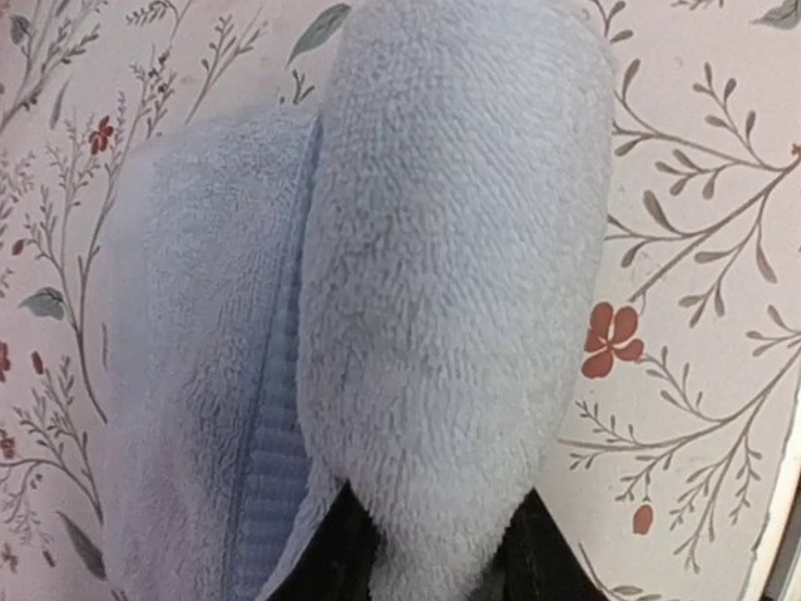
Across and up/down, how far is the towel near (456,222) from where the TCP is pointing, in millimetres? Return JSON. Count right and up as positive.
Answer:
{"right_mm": 3, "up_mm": 57}
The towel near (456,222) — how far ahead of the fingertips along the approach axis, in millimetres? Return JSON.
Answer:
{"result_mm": 7}
